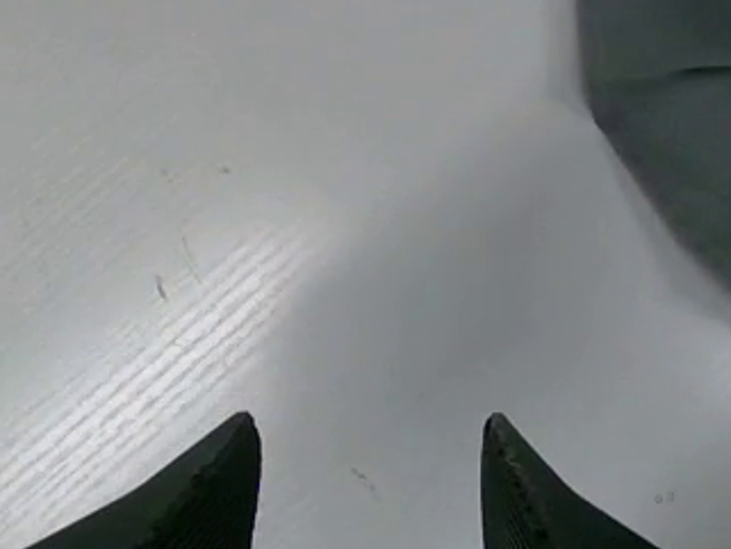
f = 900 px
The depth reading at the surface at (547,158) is 34.5 cm.
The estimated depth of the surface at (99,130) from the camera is 33.6 cm.
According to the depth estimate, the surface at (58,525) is 33.1 cm from the camera.
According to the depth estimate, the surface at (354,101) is 34.2 cm from the camera.
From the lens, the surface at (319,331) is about 33.8 cm away.
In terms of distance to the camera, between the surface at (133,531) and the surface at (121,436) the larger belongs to the surface at (121,436).
